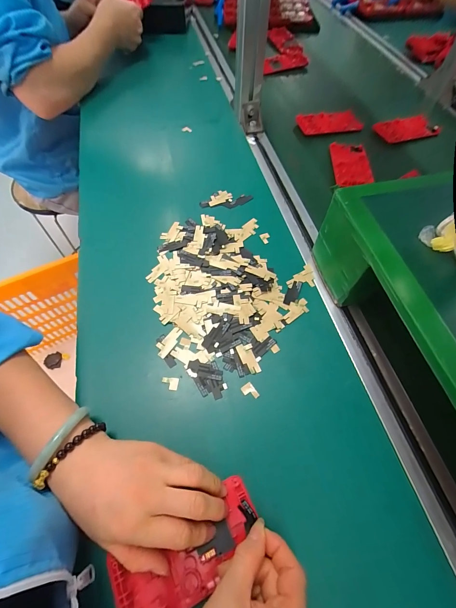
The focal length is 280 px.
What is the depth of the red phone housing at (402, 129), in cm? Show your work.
Edges: (379, 137), (437, 125)
Physical size ≈ 11.3 cm
Size in the image = √((437 - 379)² + (137 - 125)²) = 59 px
Depth = focal length · physical size / size in the image = 280 · 11.3 / 59 = 53.6 cm
